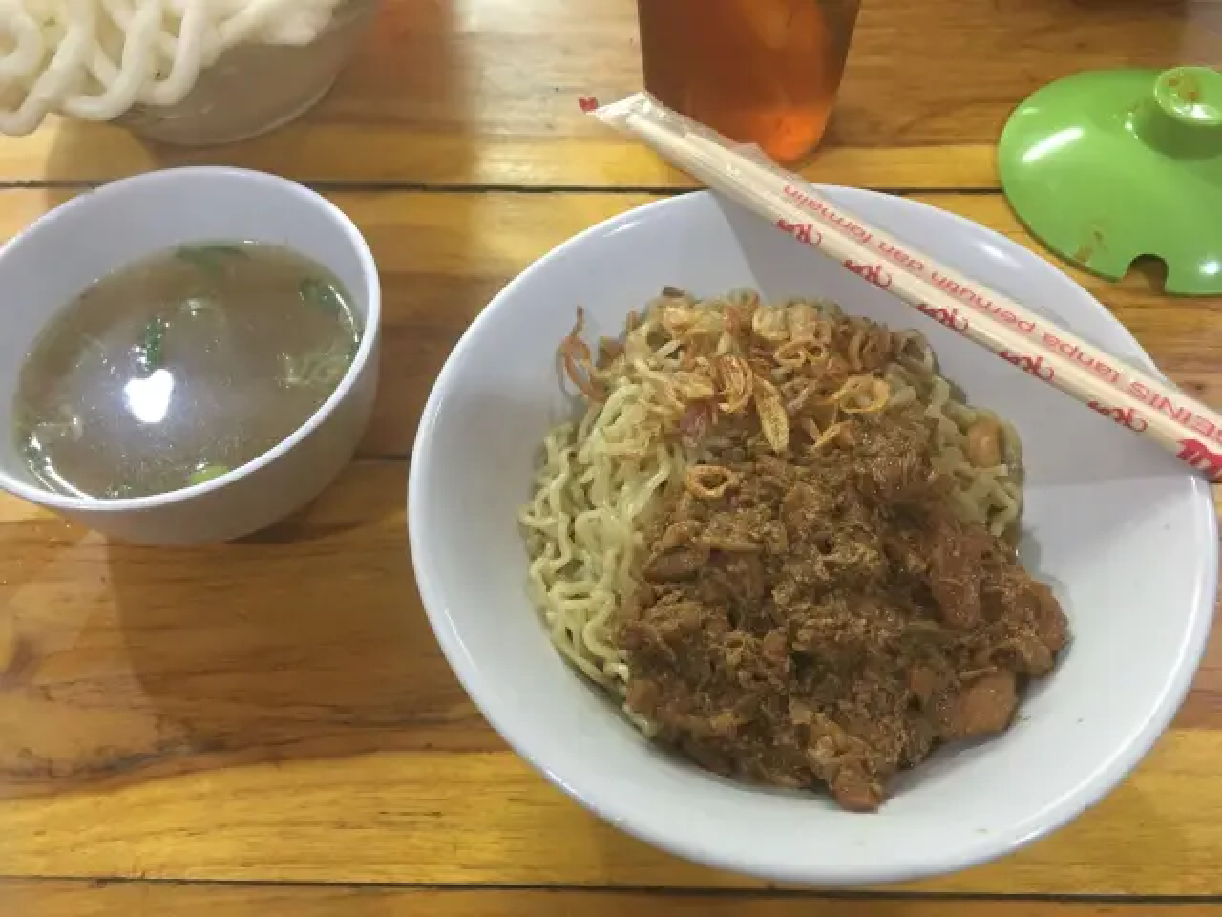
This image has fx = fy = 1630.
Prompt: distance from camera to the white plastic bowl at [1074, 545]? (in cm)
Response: approx. 42.8 centimeters

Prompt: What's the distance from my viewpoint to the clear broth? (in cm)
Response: approx. 48.3 centimeters

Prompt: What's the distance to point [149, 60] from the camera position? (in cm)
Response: approx. 49.2 centimeters

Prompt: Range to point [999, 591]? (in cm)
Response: approx. 41.2 centimeters

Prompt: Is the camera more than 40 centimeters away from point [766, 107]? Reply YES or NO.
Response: YES

